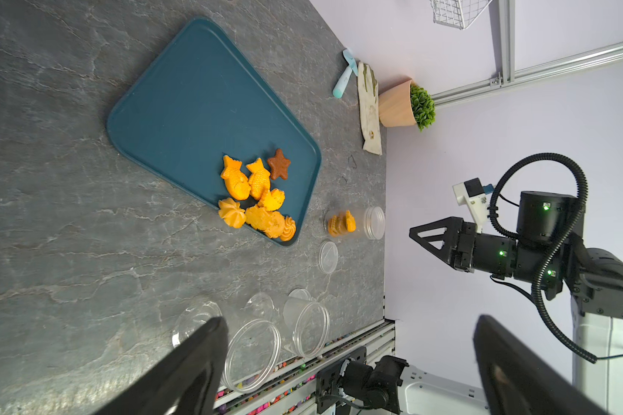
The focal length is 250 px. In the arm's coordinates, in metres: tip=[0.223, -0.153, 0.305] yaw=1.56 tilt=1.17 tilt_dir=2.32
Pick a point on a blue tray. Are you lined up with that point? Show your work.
Blue tray: at (199, 111)
Where the gripper would land if lowered straight down: (89, 283)
Gap right in the picture: about 0.072 m
Gap up in the picture: about 0.200 m
Picture right, in the arm's axes = (cos(yaw), sin(yaw)) = (cos(1.56), sin(1.56)) = (0.011, 1.000)
Picture up, in the arm's axes = (-sin(yaw), cos(yaw)) = (-1.000, 0.011)
Move = gap right * picture right + gap up * picture up = 0.072 * (0.011, 1.000) + 0.200 * (-1.000, 0.011) = (-0.199, 0.074) m
Goal = tip + move = (0.223, -0.153) + (-0.199, 0.074) = (0.024, -0.079) m
Distance to move = sqrt((-0.199)^2 + 0.074^2) = 0.212 m
Lined up (within 0.02 m)? 0.212 >= 0.02, so no
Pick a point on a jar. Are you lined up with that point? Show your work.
Jar: at (340, 218)
Where the gripper would land if lowered straight down: (89, 283)
Gap right in the picture: about 0.370 m
Gap up in the picture: about 0.091 m
Picture right, in the arm's axes = (cos(yaw), sin(yaw)) = (cos(1.56), sin(1.56)) = (0.011, 1.000)
Picture up, in the arm's axes = (-sin(yaw), cos(yaw)) = (-1.000, 0.011)
Move = gap right * picture right + gap up * picture up = 0.370 * (0.011, 1.000) + 0.091 * (-1.000, 0.011) = (-0.087, 0.371) m
Goal = tip + move = (0.223, -0.153) + (-0.087, 0.371) = (0.136, 0.218) m
Distance to move = sqrt((-0.087)^2 + 0.371^2) = 0.381 m
Lined up (within 0.02 m)? 0.381 >= 0.02, so no
